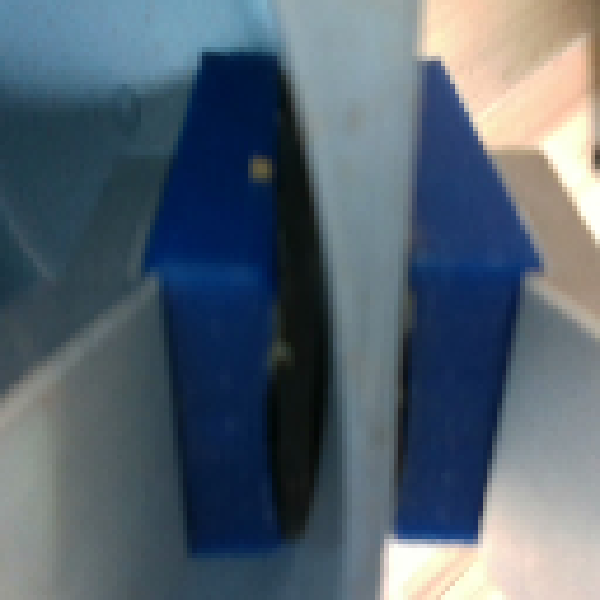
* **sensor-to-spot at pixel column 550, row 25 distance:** 15.4 inches
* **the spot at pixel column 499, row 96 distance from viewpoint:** 15.1 inches
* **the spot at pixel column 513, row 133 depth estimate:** 15.5 inches
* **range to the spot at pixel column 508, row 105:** 15.3 inches
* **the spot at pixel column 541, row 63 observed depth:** 15.5 inches
